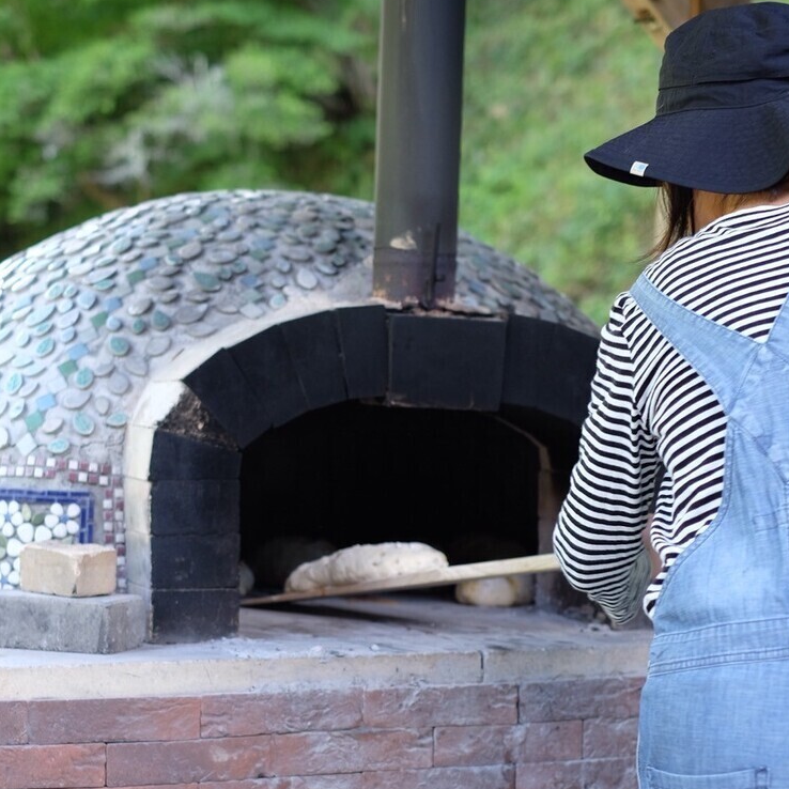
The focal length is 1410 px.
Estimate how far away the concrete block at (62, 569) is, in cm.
280.1
